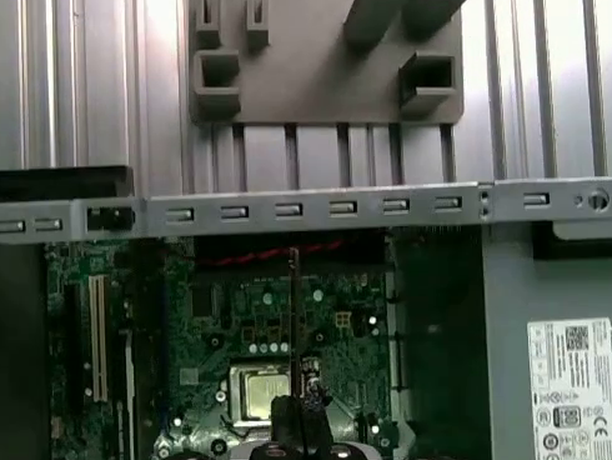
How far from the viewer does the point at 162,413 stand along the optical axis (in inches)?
12.98

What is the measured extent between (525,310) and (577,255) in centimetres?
3.2

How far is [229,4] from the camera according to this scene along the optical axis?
366mm

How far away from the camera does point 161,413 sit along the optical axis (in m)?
0.326

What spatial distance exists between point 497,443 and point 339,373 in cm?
15.0

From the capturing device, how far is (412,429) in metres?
0.344

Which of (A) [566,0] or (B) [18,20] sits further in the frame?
(A) [566,0]

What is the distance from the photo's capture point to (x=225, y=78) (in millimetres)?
350

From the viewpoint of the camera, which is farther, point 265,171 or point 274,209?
point 265,171

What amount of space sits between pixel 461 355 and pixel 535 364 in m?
0.037

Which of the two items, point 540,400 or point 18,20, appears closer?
point 540,400

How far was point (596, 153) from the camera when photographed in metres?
0.397

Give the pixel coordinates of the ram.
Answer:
(295, 303)

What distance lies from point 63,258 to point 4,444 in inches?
5.06

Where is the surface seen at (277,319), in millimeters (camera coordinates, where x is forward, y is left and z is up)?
(356, 21, -64)

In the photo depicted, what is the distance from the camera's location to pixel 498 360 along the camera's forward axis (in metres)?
0.224

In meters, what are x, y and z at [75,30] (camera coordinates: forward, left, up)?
(0.362, 0.176, 0.153)

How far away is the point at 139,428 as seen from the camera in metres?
0.277

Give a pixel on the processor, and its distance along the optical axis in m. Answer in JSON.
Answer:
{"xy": [257, 393], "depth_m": 0.349}
